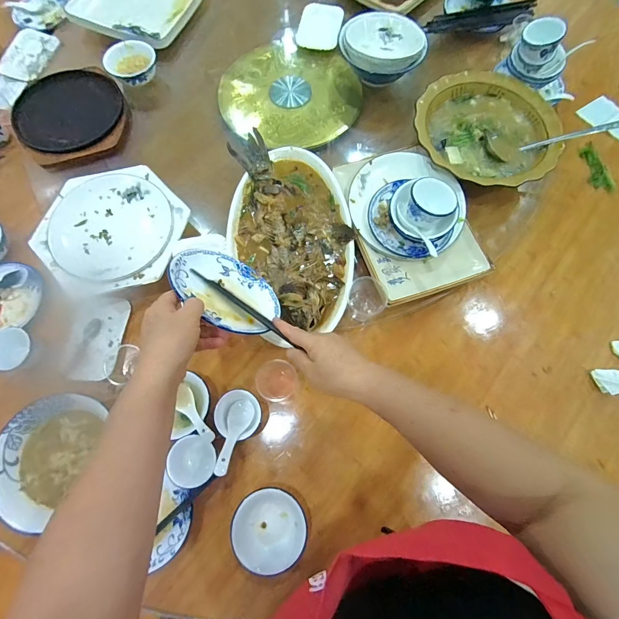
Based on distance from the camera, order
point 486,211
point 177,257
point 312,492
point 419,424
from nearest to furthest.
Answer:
1. point 419,424
2. point 177,257
3. point 312,492
4. point 486,211

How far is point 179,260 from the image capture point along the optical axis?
1.451 feet

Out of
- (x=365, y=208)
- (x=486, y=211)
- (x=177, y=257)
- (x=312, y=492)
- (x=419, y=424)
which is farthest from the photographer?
(x=486, y=211)

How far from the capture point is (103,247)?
1.972 ft

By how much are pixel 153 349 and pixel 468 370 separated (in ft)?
1.698

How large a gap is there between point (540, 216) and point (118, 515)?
32.21 inches

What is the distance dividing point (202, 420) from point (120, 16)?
0.919m

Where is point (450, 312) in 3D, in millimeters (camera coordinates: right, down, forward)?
(266, 5, 629)

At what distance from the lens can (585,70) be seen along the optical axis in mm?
799

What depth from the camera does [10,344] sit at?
1.854 ft

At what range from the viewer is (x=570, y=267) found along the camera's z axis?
2.143 feet

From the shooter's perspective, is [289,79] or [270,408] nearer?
[270,408]

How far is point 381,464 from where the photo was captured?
55.8 cm

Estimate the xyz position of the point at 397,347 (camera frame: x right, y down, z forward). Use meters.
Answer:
(0.161, 0.070, 0.613)

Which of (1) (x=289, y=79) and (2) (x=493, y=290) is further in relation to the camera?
(1) (x=289, y=79)

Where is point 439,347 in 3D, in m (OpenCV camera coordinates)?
(0.238, 0.069, 0.609)

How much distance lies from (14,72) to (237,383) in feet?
2.923

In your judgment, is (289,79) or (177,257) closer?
(177,257)

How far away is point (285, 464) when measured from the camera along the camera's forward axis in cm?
56.0

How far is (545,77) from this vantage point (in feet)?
2.306

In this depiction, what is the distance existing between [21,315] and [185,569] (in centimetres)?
53.8

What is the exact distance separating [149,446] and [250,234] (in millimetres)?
404

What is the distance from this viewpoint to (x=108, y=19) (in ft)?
2.481
